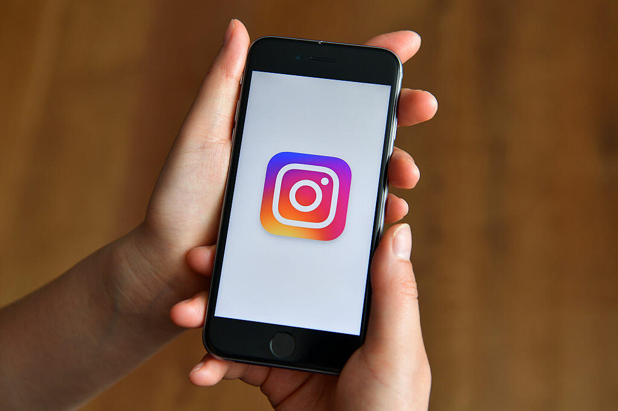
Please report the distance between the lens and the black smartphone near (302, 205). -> approx. 33.8 centimeters
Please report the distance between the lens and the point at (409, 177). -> approx. 33.8 centimeters
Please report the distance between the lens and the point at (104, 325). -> approx. 38.2 centimeters
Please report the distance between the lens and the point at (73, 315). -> approx. 38.5 centimeters
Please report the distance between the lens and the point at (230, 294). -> approx. 33.2 centimeters
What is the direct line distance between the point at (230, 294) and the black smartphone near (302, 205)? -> approx. 4.7 centimeters
